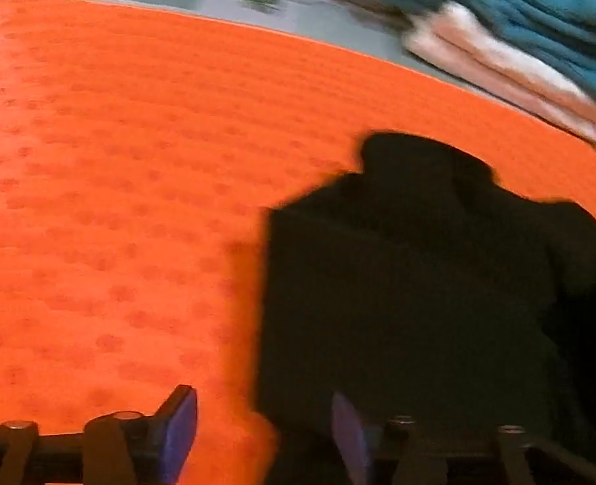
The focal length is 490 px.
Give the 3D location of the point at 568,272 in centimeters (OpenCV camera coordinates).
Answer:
(21.6, 2.0, 34.9)

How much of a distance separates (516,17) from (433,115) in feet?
0.485

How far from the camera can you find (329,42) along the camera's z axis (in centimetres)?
46.9

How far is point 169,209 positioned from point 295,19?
0.291 metres

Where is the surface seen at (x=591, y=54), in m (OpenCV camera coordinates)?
(0.323, -0.209, 0.442)

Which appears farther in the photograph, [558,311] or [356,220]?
[558,311]

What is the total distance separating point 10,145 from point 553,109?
1.760ft

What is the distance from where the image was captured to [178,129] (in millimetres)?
341

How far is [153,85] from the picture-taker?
1.187 feet

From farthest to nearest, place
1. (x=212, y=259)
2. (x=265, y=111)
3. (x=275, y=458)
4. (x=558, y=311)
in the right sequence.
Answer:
(x=265, y=111), (x=558, y=311), (x=212, y=259), (x=275, y=458)

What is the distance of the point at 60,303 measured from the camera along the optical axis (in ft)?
0.804

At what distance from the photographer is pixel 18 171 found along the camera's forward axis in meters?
0.284

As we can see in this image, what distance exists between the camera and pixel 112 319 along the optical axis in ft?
0.819

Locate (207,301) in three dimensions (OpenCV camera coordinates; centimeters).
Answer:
(-5.1, 3.3, 27.2)

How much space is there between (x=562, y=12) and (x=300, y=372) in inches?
17.52

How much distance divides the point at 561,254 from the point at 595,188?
0.564 ft

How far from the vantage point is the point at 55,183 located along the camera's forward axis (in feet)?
0.942

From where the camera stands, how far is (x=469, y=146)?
428 millimetres

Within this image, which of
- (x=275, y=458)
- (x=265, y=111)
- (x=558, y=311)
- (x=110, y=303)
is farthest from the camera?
(x=265, y=111)

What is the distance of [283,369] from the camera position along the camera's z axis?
23.6 cm

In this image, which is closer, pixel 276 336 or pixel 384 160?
pixel 276 336

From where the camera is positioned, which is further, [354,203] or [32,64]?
[32,64]

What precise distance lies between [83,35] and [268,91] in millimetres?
175
